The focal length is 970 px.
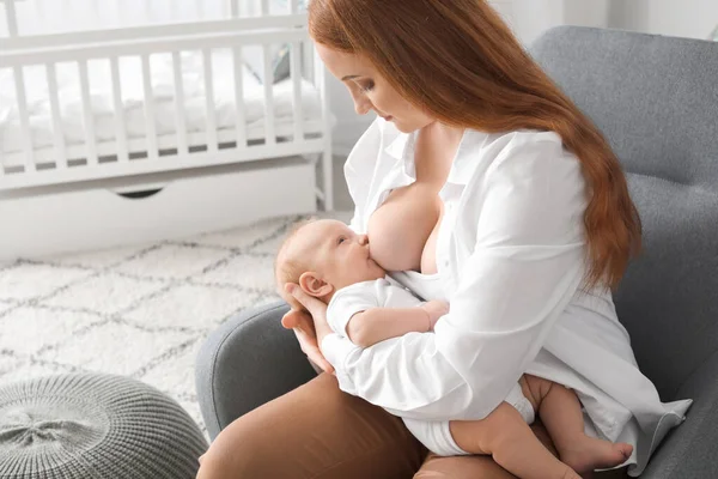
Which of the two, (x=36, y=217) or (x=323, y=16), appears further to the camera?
(x=36, y=217)

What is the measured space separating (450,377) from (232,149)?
2.17m

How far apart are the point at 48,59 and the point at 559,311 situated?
2.22m

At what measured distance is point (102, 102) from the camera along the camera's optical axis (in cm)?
316

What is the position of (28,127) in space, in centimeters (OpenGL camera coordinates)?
(-104, 35, -305)

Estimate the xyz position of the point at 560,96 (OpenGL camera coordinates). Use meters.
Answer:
(0.27, 0.19, -1.32)

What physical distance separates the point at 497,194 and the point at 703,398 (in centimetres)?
38

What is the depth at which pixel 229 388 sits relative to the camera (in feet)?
5.00

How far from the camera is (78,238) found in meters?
3.25

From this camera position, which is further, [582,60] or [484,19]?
[582,60]

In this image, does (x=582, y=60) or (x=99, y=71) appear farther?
(x=99, y=71)

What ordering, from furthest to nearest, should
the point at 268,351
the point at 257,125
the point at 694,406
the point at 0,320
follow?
the point at 257,125 → the point at 0,320 → the point at 268,351 → the point at 694,406

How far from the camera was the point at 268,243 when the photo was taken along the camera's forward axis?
10.8ft

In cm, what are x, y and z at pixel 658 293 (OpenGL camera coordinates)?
(44, -8, -143)

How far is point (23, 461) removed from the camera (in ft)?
4.97

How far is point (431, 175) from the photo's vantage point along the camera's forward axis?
4.97ft

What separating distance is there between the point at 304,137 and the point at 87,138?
29.3 inches

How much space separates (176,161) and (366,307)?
1.99 metres

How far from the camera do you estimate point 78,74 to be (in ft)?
11.0

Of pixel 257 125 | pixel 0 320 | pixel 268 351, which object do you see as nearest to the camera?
pixel 268 351

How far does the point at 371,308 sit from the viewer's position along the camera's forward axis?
4.46 feet

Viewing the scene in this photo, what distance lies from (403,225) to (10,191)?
2.12m

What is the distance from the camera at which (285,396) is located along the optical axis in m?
1.44
